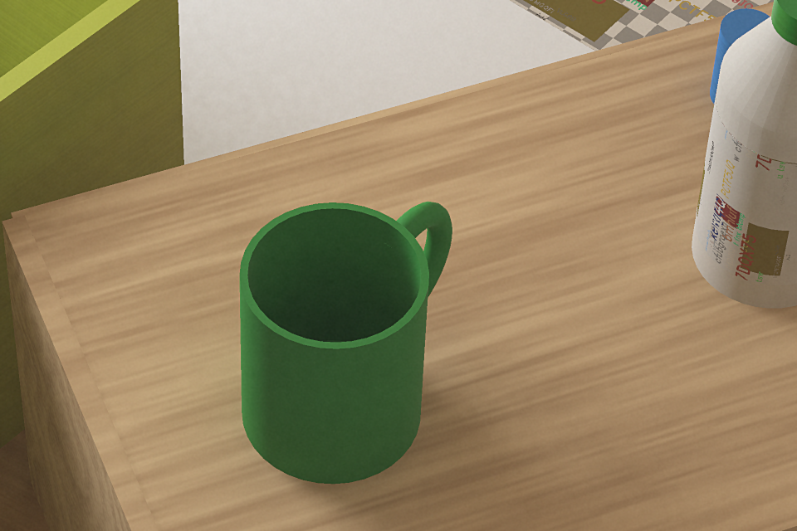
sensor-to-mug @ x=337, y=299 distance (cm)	116
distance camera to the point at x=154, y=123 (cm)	132
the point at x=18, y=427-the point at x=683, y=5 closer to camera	point at x=18, y=427
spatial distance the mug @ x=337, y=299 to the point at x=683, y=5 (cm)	167
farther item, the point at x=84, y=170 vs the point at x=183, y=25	point at x=183, y=25
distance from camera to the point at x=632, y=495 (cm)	115
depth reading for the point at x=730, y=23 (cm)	125
